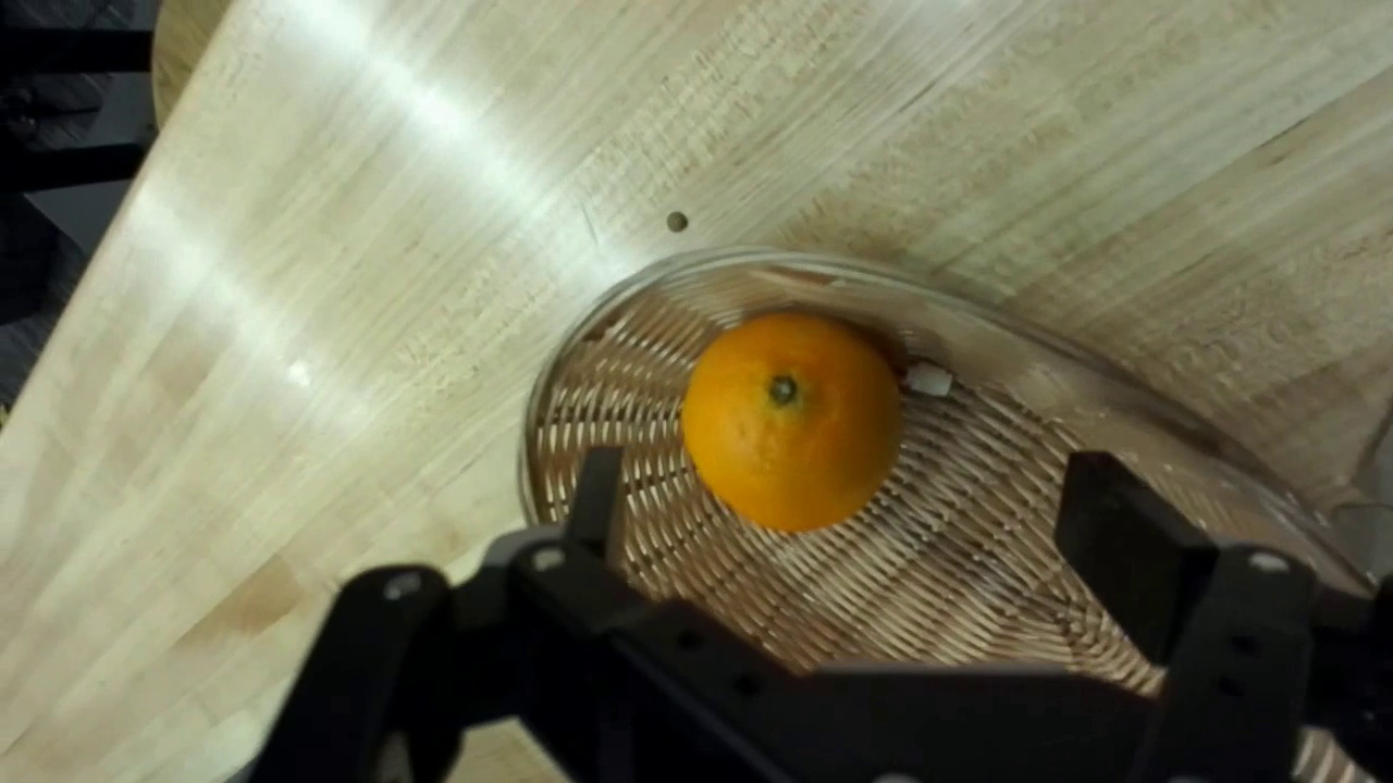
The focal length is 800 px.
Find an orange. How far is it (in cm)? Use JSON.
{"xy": [792, 431], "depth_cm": 19.2}
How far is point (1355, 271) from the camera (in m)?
0.181
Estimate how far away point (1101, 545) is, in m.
0.145
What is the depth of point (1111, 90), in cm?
18.8
